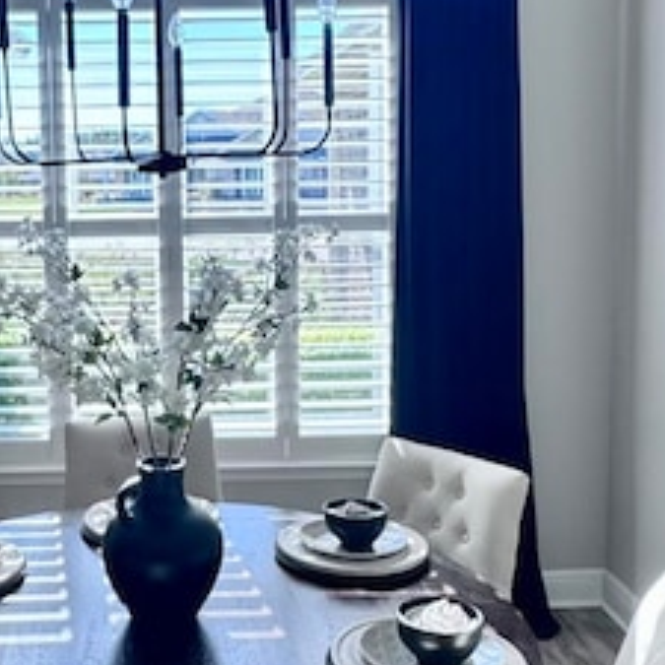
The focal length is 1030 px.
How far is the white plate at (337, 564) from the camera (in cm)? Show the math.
Endpoints: (274, 547), (428, 559)
True span ≈ 34.2 cm
Span in the image = √((428 − 274)² + (559 − 547)²) = 154 px
Depth = focal length × true span ÷ span in the image = 1030 × 34.2 ÷ 154 = 228.7 cm
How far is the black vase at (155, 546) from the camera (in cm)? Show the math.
Endpoints: (161, 458), (162, 633)
True span ≈ 33.2 cm
Span in the image = √((162 − 161)² + (633 − 458)²) = 175 px
Depth = focal length × true span ÷ span in the image = 1030 × 33.2 ÷ 175 = 195.4 cm
